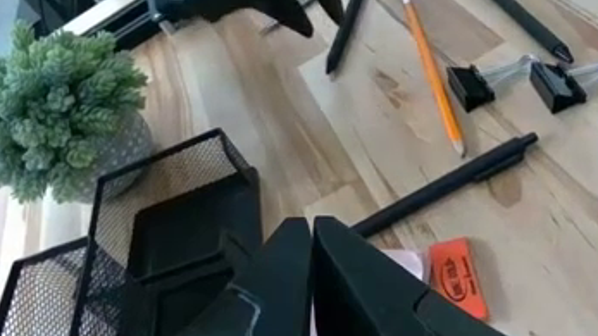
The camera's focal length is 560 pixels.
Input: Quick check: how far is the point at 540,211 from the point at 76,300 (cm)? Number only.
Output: 24.1
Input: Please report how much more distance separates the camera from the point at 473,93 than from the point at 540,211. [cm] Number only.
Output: 6.0
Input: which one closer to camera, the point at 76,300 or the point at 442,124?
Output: point at 76,300
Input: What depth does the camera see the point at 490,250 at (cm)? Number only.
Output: 30.0
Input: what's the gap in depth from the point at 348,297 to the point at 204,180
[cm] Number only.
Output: 34.8
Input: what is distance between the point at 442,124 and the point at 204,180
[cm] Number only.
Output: 17.9
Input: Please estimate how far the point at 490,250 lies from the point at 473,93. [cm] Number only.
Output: 11.1
